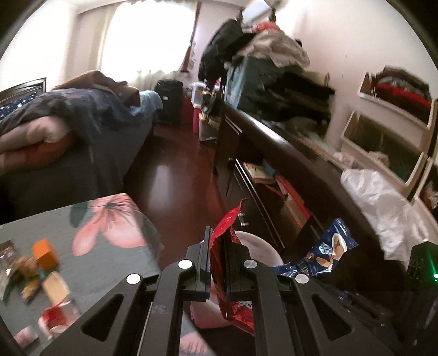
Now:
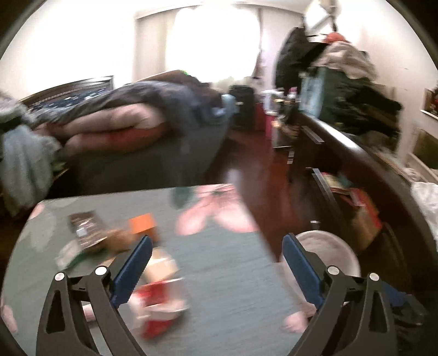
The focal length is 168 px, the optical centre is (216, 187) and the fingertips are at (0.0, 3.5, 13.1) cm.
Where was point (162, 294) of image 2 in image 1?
[60, 316]
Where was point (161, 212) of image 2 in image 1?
[62, 232]
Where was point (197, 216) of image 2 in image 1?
[90, 234]
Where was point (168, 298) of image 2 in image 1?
[64, 320]
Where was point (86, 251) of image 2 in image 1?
[11, 280]
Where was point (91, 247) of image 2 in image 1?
[12, 277]
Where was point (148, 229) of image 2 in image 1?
[44, 255]
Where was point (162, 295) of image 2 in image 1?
[60, 317]
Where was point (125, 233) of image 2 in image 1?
[30, 260]
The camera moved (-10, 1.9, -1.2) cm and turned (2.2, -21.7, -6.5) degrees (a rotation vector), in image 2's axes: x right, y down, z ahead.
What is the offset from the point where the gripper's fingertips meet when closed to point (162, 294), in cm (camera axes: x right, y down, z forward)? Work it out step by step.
In image 1: (60, 316)
Lens distortion: too large to triangulate
Estimated depth ≈ 15.6 cm
Right of the camera ≈ -6.2 cm
Down from the camera ≈ 12.2 cm
Offset = (right, down, depth) - fingertips = (-6.2, 12.2, 15.6) - (0.0, 3.5, 13.1) = (-6.2, 8.7, 2.5) cm
Between the fingers? no
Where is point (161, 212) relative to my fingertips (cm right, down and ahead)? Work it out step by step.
In image 1: (62, 232)
Lens distortion: too large to triangulate
Estimated depth ≈ 30.8 cm
Right of the camera ≈ -10.6 cm
Down from the camera ≈ 4.8 cm
Offset = (right, down, depth) - fingertips = (-10.6, 4.8, 30.8) - (0.0, 3.5, 13.1) = (-10.6, 1.3, 17.7) cm
Between the fingers? no
